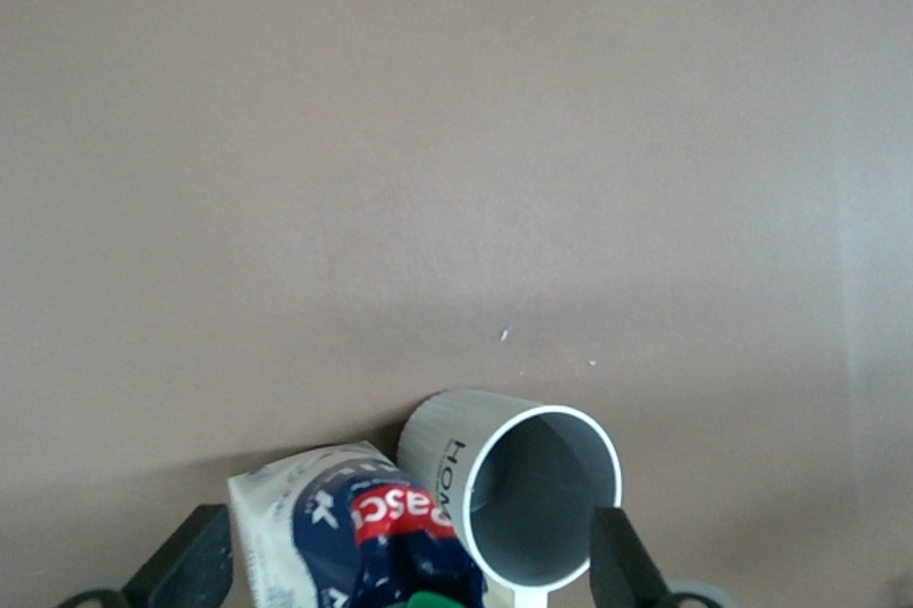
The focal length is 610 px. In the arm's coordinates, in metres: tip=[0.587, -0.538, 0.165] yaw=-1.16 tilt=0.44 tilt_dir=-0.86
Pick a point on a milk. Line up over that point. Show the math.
Milk: at (324, 534)
Going straight down, the gripper lands at: (405, 538)
Error right in the picture: about -0.017 m
Error up in the picture: about -0.004 m
Picture right, in the arm's axes = (cos(yaw), sin(yaw)) = (cos(-1.16), sin(-1.16)) = (0.399, -0.917)
Picture up, in the arm's axes = (-sin(yaw), cos(yaw)) = (0.917, 0.399)
Move = error right * picture right + error up * picture up = -0.017 * (0.399, -0.917) + (-0.004) * (0.917, 0.399) = (-0.010, 0.014) m
Goal = tip + move = (0.587, -0.538) + (-0.010, 0.014) = (0.577, -0.524) m
Length of the move = sqrt((-0.010)^2 + 0.014^2) = 0.017 m
Lined up before the move (within 0.02 m)? 0.017 < 0.02, so yes
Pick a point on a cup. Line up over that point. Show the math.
Cup: at (529, 496)
Going straight down, the gripper lands at: (405, 538)
Error right in the picture: about 0.114 m
Error up in the picture: about -0.031 m (measured in the arm's xy plane; from this camera angle, the point appears above the landing spot)
Picture right, in the arm's axes = (cos(yaw), sin(yaw)) = (cos(-1.16), sin(-1.16)) = (0.399, -0.917)
Picture up, in the arm's axes = (-sin(yaw), cos(yaw)) = (0.917, 0.399)
Move = error right * picture right + error up * picture up = 0.114 * (0.399, -0.917) + (-0.031) * (0.917, 0.399) = (0.017, -0.117) m
Goal = tip + move = (0.587, -0.538) + (0.017, -0.117) = (0.604, -0.655) m
Length of the move = sqrt(0.017^2 + (-0.117)^2) = 0.118 m
Lined up before the move (within 0.02 m)? 0.118 >= 0.02, so no
